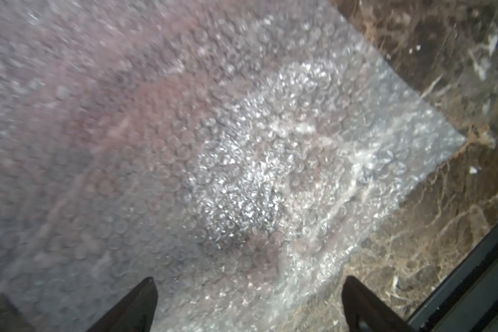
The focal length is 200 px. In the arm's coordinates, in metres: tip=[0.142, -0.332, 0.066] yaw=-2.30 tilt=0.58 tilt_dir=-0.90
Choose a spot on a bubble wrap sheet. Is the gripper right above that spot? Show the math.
Bubble wrap sheet: pixel (196, 143)
Going straight down, the gripper lands at: (240, 253)
Offset right in the image ~ -0.033 m
Offset up in the image ~ 0.078 m
Image right, in the arm's axes = (cos(yaw), sin(yaw)) = (cos(-2.30), sin(-2.30)) = (-0.666, -0.746)
Image up, in the arm's axes = (-sin(yaw), cos(yaw)) = (0.746, -0.666)
Move = offset right * image right + offset up * image up = -0.033 * (-0.666, -0.746) + 0.078 * (0.746, -0.666) = (0.080, -0.027) m
New position = tip + move = (0.142, -0.332) + (0.080, -0.027) = (0.222, -0.359) m
Distance to move = sqrt(0.080**2 + (-0.027)**2) = 0.084 m
Lined up (within 0.02 m)? 0.084 >= 0.02, so no
